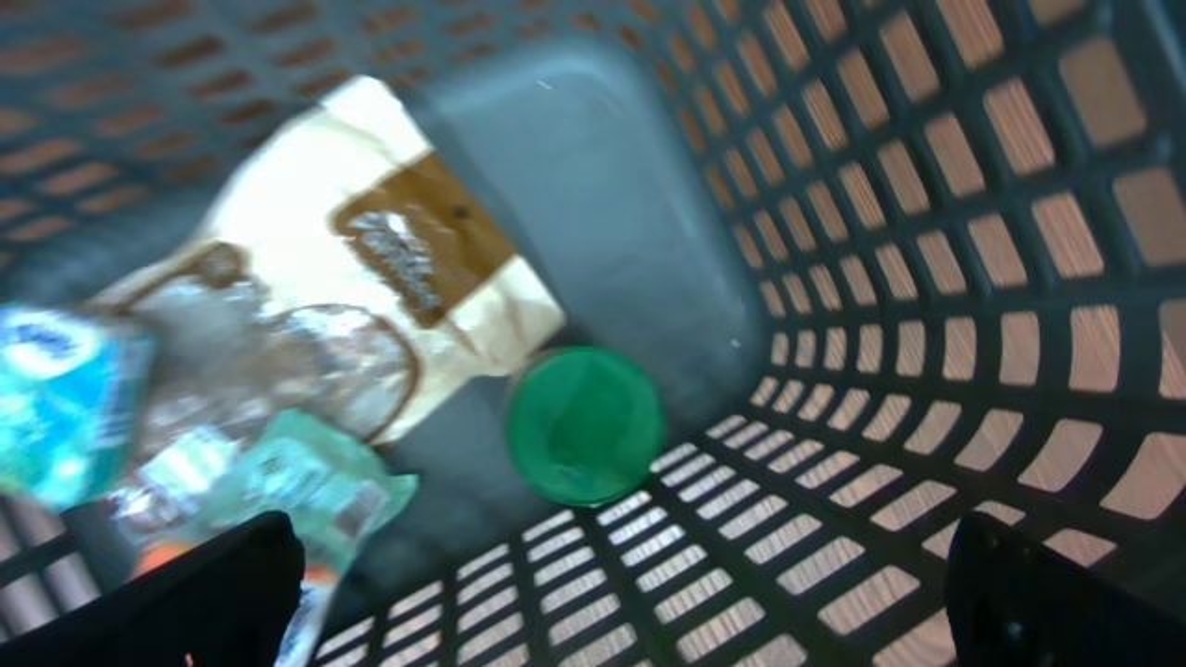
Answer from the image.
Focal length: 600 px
> If this photo were flipped left-to-right, would the teal packet at (76, 358) be to the left or right of the green lid?
Right
> Should I advise someone starting from the green lid to search to the left in the image for the teal packet at (76, 358)?
Yes
